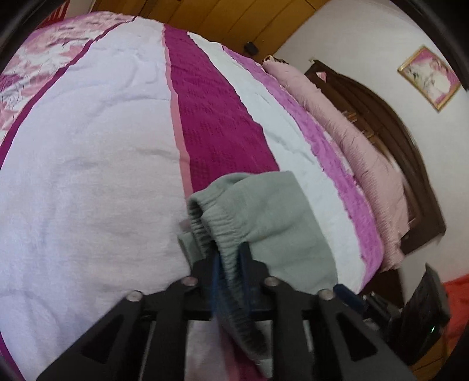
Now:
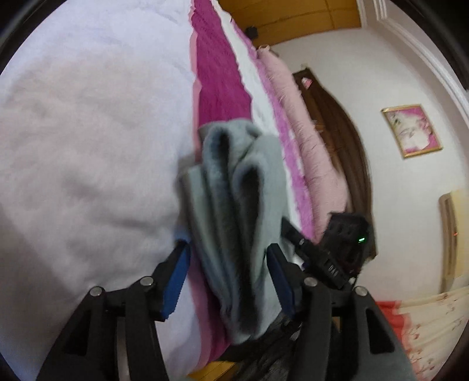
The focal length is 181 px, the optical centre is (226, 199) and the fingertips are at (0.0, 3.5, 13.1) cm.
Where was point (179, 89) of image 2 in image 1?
[164, 175]
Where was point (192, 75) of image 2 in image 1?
[176, 151]
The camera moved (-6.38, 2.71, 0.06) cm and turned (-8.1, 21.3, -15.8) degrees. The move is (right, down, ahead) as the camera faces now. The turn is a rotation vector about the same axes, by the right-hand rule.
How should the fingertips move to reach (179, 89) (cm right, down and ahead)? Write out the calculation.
Match in image 1: (164, 175)
Lens distortion: significant, but it mostly cancels in the depth
Corrected for the turn = (164, 175) rotated by (8.1, -21.3, 15.8) degrees = (86, 108)
Shift in x = 86 - 179 = -93 px
Pixels from centre = 86 - 226 = -140 px
Depth = (focal length × move right - pixels from centre × move ahead) / shift = (181 × (-6.38) - (-140) × 0.06) / (-93) = (-1154.78 - (-8.4)) / (-93) = -1146.38 / (-93) = 12.3 cm
Right of the camera ≈ -3.8 cm
Down from the camera ≈ -9.0 cm
Offset = (right, down, depth) - fingertips = (-3.8, -9.0, 12.3) - (0.0, 3.5, 13.1) = (-3.8, -12.5, -0.8) cm
Would the fingertips close on that exact spot? no
